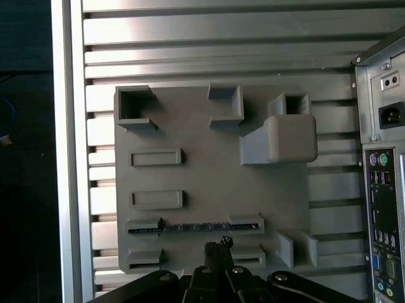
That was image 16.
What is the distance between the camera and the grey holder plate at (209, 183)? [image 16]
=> About 28.3 cm.
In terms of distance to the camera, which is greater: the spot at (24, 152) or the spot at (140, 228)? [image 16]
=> The spot at (24, 152).
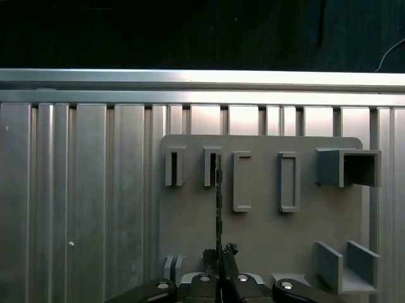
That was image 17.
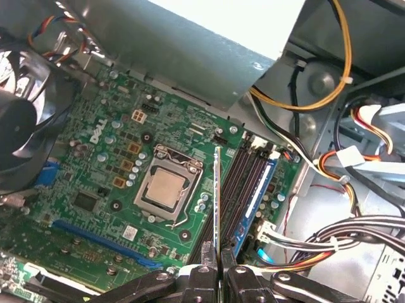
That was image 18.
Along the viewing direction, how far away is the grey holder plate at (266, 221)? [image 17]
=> About 25.4 cm.
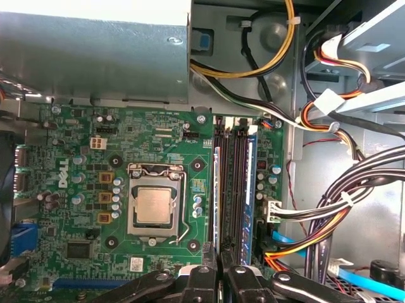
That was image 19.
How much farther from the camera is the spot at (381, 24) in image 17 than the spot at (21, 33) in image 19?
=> 100.8 cm.
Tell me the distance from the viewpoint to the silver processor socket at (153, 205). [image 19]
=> About 22.7 cm.
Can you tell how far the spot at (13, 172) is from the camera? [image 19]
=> About 17.8 cm.
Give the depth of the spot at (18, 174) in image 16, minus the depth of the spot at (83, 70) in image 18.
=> 87.7 cm.
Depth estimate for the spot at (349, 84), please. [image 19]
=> About 24.9 cm.
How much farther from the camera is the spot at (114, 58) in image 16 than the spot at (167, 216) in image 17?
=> 3.9 cm.
